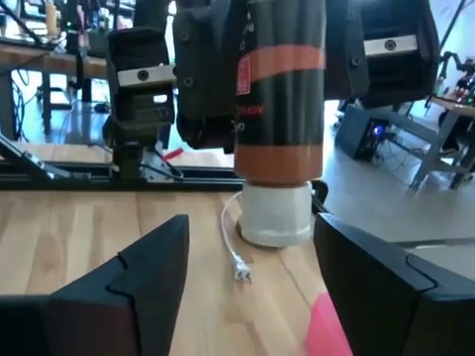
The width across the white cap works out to 3 cm.
